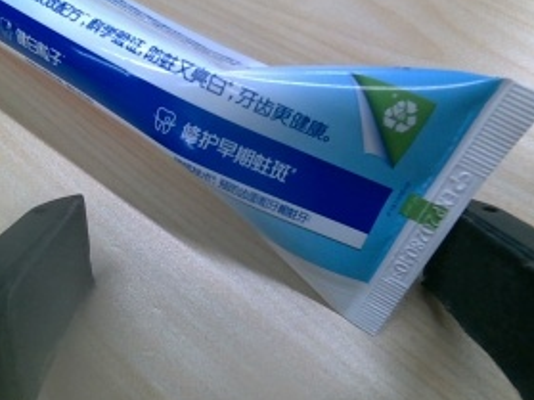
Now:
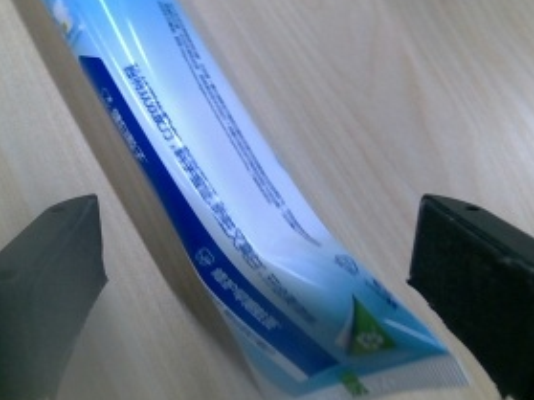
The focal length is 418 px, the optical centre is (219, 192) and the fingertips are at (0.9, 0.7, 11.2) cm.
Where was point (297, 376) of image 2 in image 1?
[352, 239]
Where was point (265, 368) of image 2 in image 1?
[307, 249]
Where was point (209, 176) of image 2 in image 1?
[130, 31]
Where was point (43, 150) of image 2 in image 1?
out of view
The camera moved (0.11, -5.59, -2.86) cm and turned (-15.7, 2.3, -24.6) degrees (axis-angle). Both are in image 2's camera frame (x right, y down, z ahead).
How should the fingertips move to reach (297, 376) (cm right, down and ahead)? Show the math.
Match in image 1: (352, 239)
Lens distortion: small
With the camera's turn undone = (352, 239) rotated by (15.7, -2.3, 24.6) degrees = (326, 174)
Shift in y = 174 - 376 = -202 px
Pixels from centre = 174 - 192 = -18 px
Depth = (focal length * move down - pixels from centre * move ahead) / shift = (418 * (-5.59) - (-18) * (-2.86)) / (-202) = (-2336.62 - 51.48) / (-202) = -2388.1 / (-202) = 11.8 cm
Right of the camera = (x - centre x) * depth / focal length = (297 - 219) * 11.8 / 418 = 2.2 cm
Down from the camera = (y - centre y) * depth / focal length = (376 - 192) * 11.8 / 418 = 5.2 cm
From the fingertips = (right, down, depth) - fingertips = (2.2, 5.2, 11.8) - (0.9, 0.7, 11.2) = (1.3, 4.5, 0.6) cm
Between the fingers? no
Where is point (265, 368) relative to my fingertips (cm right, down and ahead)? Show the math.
Match in image 1: (307, 249)
Lens distortion: small
With the camera's turn undone = (307, 249) rotated by (15.7, -2.3, 24.6) degrees = (282, 165)
Shift in y = 165 - 368 = -203 px
Pixels from centre = 165 - 192 = -27 px
Depth = (focal length * move down - pixels from centre * move ahead) / shift = (418 * (-5.59) - (-27) * (-2.86)) / (-203) = (-2336.62 - 77.22) / (-203) = -2413.84 / (-203) = 11.9 cm
Right of the camera = (x - centre x) * depth / focal length = (265 - 219) * 11.9 / 418 = 1.3 cm
Down from the camera = (y - centre y) * depth / focal length = (368 - 192) * 11.9 / 418 = 5.0 cm
From the fingertips = (right, down, depth) - fingertips = (1.3, 5.0, 11.9) - (0.9, 0.7, 11.2) = (0.4, 4.3, 0.7) cm
Between the fingers? no
